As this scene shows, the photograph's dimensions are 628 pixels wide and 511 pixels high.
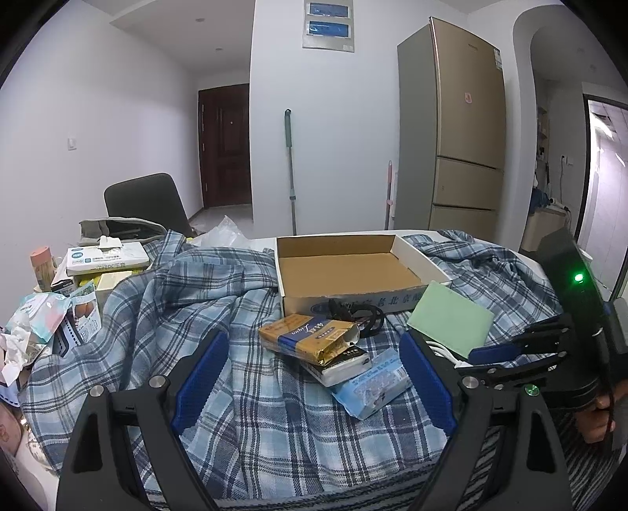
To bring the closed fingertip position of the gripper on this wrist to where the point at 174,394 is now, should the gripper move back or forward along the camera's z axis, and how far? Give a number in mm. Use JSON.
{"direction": "back", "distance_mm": 68}

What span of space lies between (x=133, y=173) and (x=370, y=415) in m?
2.531

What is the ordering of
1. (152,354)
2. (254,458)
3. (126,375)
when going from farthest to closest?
1. (152,354)
2. (126,375)
3. (254,458)

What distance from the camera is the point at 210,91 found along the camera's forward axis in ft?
9.787

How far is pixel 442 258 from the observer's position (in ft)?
1.488

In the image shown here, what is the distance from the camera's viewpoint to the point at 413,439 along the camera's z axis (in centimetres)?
14.5

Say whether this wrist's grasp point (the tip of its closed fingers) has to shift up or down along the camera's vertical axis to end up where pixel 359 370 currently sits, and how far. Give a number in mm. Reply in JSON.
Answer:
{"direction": "down", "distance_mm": 55}

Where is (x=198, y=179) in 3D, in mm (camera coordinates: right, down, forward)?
(-1926, -1444, 3531)

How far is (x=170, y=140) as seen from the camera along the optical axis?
239.7 cm

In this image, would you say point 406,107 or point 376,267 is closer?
point 376,267

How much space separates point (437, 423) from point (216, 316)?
253mm

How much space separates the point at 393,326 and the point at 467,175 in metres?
1.123

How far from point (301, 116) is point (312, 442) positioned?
1.485 metres

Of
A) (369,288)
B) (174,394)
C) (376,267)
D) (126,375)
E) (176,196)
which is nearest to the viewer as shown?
(174,394)

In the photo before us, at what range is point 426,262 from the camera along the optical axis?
14.31 inches

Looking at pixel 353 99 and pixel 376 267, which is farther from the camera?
pixel 353 99

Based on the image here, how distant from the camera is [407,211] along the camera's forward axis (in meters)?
1.381

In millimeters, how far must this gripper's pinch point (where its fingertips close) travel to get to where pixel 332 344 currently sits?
73

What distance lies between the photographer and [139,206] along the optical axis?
741mm

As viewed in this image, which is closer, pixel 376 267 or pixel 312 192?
pixel 376 267

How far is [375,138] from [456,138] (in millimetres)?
556

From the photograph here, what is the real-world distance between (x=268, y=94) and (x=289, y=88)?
0.128 metres

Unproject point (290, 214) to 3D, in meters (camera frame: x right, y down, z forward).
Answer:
(-0.145, -0.318, 1.484)

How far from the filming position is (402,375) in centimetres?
18.5

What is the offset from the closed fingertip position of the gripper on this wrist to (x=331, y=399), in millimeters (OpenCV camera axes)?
(16, 84, 59)

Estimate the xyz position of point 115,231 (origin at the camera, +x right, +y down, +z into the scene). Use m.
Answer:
(-0.431, -0.073, 0.390)

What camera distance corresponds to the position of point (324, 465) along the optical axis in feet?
0.432
